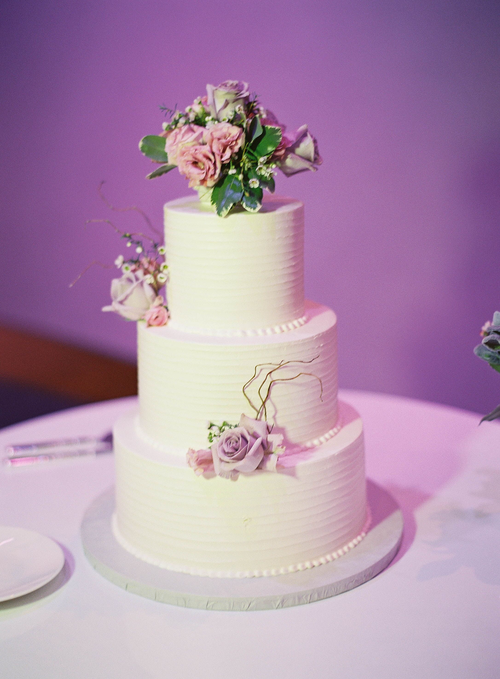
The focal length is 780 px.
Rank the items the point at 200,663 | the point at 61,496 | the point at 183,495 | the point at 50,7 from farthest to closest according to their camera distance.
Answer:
the point at 50,7 → the point at 61,496 → the point at 183,495 → the point at 200,663

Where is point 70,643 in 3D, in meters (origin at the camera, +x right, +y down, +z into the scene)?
(-0.42, 0.72, 1.84)

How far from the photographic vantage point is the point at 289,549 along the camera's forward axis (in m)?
2.10

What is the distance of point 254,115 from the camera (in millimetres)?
2062

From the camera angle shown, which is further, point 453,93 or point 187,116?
point 453,93

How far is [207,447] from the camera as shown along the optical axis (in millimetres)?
2102

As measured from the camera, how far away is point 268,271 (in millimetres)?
2080

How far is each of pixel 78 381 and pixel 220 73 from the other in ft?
6.12

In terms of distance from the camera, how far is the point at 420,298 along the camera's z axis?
4207 mm

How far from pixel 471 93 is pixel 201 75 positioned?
135cm

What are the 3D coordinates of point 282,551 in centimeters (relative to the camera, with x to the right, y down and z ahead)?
(9, 57, 209)

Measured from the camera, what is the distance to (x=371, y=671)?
67.0 inches

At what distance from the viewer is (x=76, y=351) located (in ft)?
14.4

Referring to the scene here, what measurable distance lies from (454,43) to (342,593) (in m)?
2.88

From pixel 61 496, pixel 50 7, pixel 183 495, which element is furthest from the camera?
pixel 50 7

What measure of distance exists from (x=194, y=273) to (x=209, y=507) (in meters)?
0.62

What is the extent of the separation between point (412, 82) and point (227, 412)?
2.53m

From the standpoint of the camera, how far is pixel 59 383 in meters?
4.43

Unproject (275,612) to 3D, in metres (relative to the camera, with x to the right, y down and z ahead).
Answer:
(0.06, 0.69, 1.96)

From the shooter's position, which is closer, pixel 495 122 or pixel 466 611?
pixel 466 611

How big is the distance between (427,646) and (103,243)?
3.02 m

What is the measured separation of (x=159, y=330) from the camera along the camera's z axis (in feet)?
7.13

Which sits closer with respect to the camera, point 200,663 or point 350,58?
point 200,663
